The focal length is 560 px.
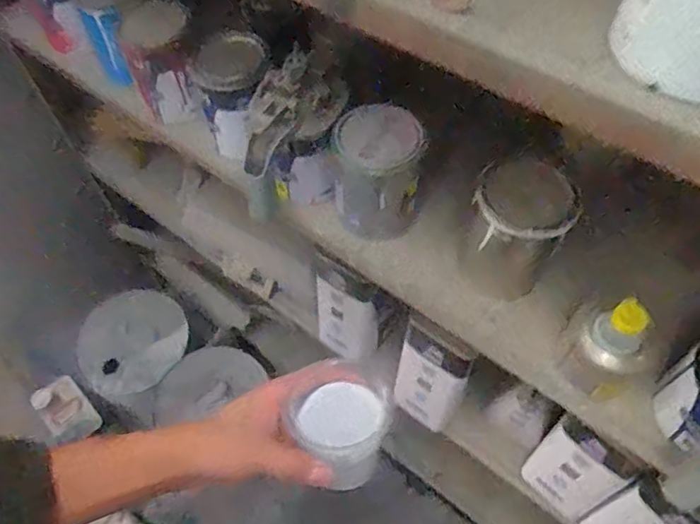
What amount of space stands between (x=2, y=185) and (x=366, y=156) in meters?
0.86

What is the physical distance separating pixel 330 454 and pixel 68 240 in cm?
114.1

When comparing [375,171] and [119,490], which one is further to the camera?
[375,171]

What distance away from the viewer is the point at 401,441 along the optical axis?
4.549 ft

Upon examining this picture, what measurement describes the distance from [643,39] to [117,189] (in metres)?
1.04

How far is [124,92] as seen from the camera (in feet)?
2.81

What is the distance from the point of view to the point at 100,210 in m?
1.22

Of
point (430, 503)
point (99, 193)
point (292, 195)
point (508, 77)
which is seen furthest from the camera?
point (430, 503)

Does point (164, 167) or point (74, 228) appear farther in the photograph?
point (74, 228)

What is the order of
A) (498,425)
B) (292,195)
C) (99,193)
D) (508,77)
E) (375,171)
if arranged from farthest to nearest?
(99,193) > (498,425) > (292,195) > (375,171) > (508,77)

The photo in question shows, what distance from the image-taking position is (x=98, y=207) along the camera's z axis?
121.5 centimetres

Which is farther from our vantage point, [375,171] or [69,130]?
[69,130]

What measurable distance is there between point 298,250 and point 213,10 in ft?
1.75

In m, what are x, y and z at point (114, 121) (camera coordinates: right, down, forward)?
(-0.410, -0.246, 0.976)

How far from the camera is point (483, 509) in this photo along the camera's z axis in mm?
1315

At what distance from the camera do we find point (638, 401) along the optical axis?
59.4cm

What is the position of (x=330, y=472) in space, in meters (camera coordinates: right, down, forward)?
(-0.013, 0.145, 0.386)

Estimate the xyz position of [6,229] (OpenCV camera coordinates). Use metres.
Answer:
(-0.752, -0.072, 1.224)

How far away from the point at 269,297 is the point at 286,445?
0.68 m

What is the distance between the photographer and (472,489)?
52.57 inches

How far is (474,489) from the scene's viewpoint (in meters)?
1.33

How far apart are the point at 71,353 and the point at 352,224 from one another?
92.3 cm

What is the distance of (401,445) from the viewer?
1.39m
